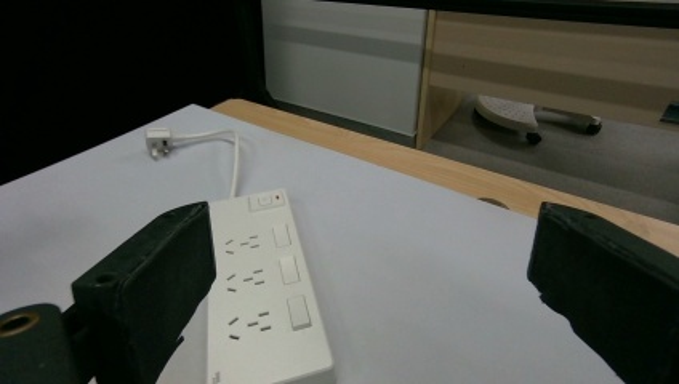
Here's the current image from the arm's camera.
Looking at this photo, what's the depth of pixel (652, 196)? ~133.8 centimetres
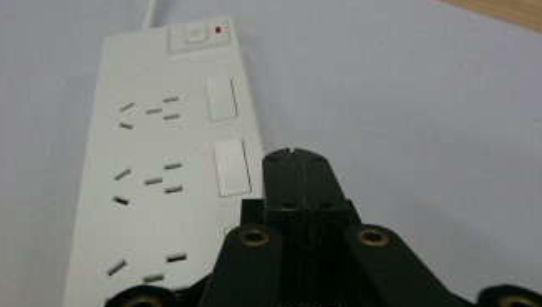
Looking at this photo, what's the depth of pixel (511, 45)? ~23.4 centimetres
